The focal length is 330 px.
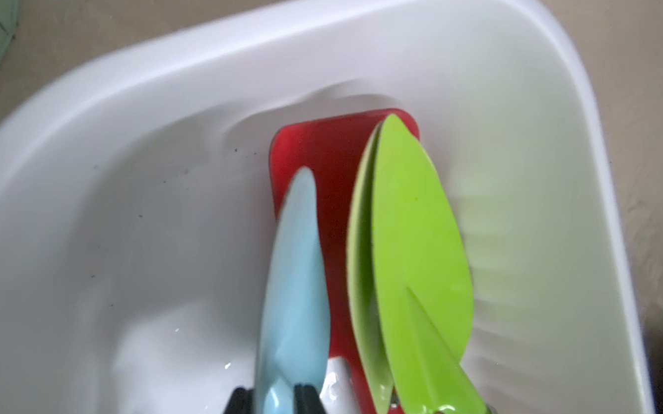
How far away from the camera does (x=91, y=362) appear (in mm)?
97

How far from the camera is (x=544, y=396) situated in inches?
6.35

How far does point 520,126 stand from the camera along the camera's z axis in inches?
4.90

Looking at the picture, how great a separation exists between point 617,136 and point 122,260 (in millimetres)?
291

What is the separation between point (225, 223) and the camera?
0.117m

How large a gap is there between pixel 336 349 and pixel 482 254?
3.05 inches

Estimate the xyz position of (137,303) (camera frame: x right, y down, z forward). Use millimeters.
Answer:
(-66, 31, 103)

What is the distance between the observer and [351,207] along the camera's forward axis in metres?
0.110

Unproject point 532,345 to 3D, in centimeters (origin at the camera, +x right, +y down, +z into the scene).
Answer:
(8.3, 5.5, 15.7)

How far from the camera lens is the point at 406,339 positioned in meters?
0.122

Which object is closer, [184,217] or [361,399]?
[184,217]

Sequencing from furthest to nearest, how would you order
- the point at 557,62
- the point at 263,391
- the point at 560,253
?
the point at 560,253 > the point at 557,62 > the point at 263,391

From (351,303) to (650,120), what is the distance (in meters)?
0.267

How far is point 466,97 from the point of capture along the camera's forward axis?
128 millimetres

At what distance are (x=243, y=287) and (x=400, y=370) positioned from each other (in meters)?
0.061

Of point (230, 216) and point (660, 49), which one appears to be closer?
point (230, 216)

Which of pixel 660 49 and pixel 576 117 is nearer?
pixel 576 117

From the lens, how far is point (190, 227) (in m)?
0.111

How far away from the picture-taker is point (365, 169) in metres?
0.111

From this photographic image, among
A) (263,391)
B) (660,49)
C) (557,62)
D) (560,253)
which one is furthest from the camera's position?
(660,49)

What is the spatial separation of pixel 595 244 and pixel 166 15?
0.162 m

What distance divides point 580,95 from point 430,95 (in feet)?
0.142

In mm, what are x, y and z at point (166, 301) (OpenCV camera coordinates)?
(-58, 31, 107)
